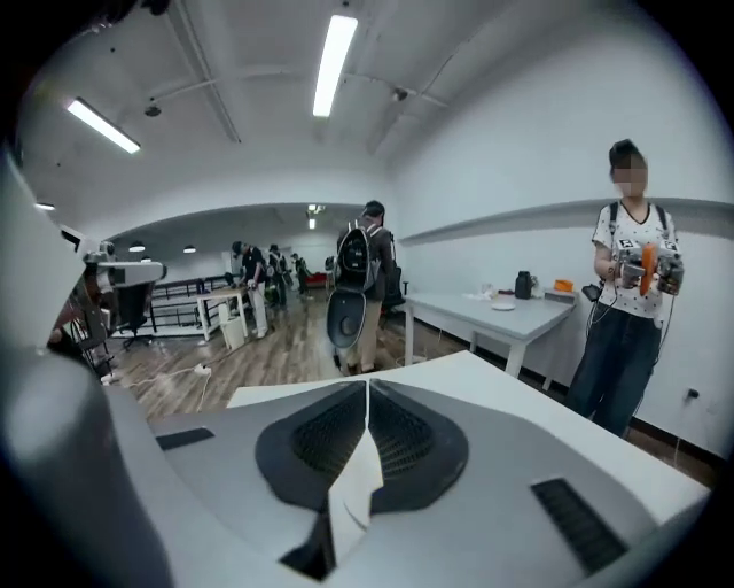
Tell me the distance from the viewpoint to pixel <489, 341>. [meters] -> 1.66
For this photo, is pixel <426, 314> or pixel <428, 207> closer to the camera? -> pixel <428, 207>
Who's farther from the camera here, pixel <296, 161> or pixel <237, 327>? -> pixel <296, 161>
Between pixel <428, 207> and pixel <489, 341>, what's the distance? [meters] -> 1.92
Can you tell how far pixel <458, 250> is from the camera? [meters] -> 1.99
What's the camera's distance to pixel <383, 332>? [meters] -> 2.57
